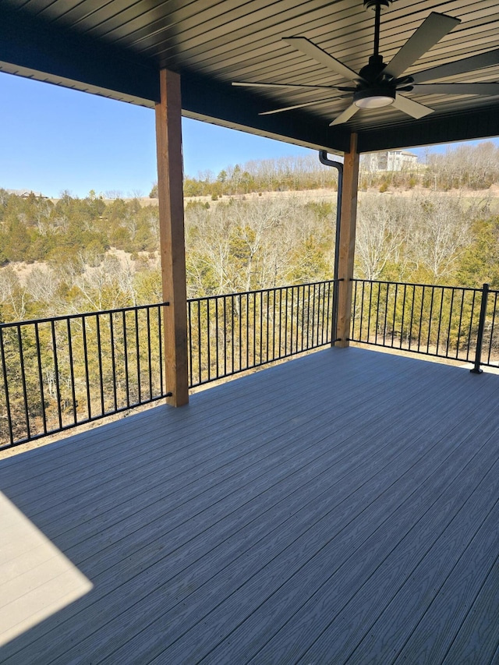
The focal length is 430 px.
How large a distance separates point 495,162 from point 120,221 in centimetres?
1591

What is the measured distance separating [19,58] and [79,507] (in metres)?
2.65

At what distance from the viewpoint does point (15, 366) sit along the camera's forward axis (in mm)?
14531

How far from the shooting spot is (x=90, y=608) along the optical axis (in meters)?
1.67

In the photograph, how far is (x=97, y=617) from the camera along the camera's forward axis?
1625 millimetres

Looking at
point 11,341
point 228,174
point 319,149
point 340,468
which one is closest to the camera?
point 340,468

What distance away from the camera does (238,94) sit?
3908mm

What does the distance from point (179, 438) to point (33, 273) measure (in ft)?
52.5

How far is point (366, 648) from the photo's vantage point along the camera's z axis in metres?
1.49

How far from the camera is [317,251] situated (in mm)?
18844

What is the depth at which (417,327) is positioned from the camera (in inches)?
590

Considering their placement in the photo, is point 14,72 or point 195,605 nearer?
point 195,605

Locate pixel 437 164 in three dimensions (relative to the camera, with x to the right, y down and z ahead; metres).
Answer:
(8.35, -7.43, 19.03)

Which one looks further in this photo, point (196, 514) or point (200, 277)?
point (200, 277)

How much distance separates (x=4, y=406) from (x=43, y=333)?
9.00ft

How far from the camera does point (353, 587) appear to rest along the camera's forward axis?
1763 millimetres

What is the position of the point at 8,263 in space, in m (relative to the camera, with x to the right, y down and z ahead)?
(-9.20, -2.65, 16.42)

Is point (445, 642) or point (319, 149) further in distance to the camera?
point (319, 149)

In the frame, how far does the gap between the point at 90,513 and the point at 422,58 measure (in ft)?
12.2

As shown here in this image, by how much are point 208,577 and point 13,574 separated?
84 cm

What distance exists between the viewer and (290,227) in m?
19.5

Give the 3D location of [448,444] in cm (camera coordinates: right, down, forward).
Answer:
(142, 80, 305)

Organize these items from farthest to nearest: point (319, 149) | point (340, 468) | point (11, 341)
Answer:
point (11, 341), point (319, 149), point (340, 468)
